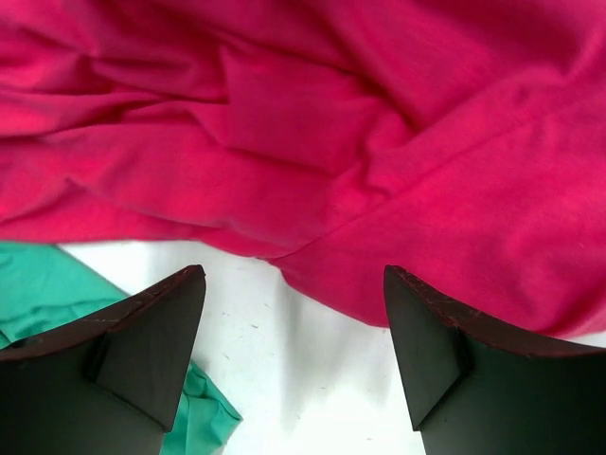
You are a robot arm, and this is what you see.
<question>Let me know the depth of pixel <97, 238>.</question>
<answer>23.7 cm.</answer>
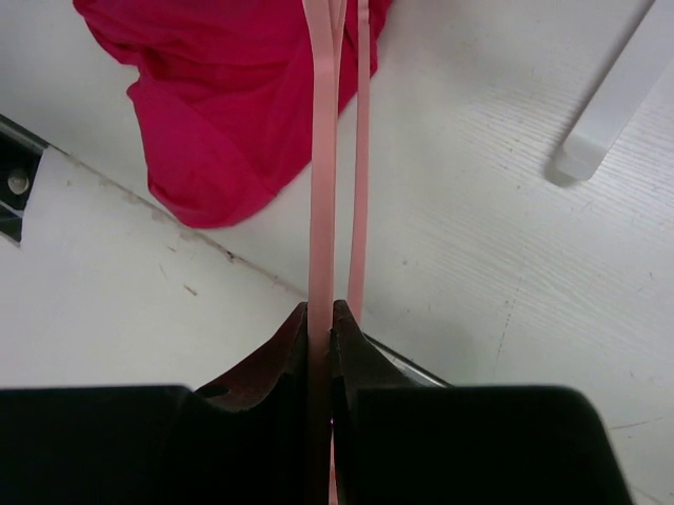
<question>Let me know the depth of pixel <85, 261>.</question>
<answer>45.8 cm.</answer>
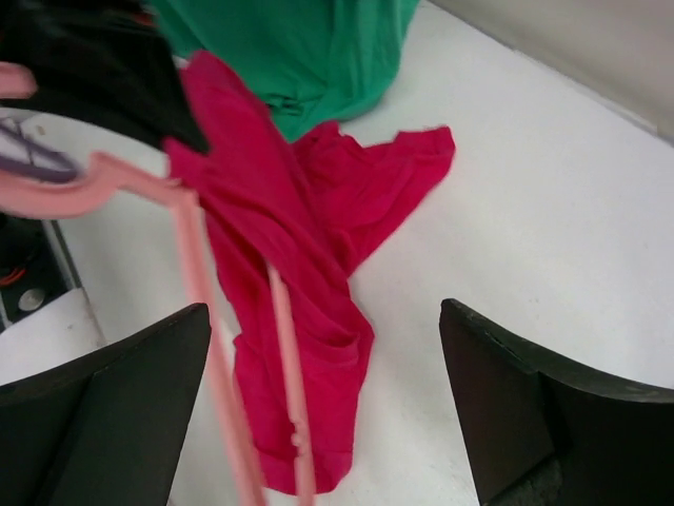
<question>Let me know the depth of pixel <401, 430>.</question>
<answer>39.0 cm.</answer>
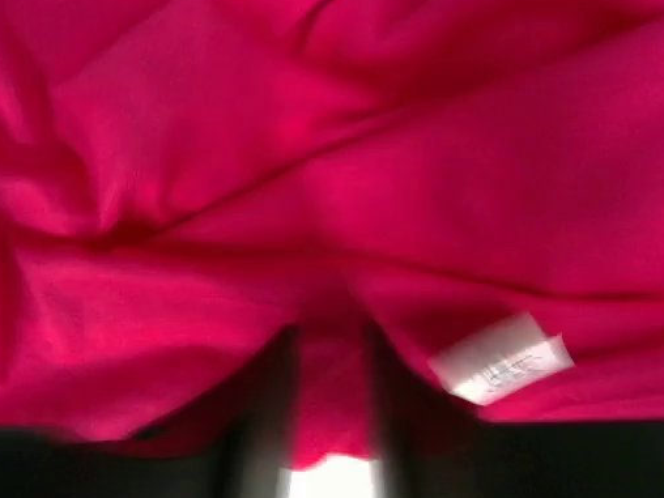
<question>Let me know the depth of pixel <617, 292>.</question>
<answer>12.7 cm.</answer>
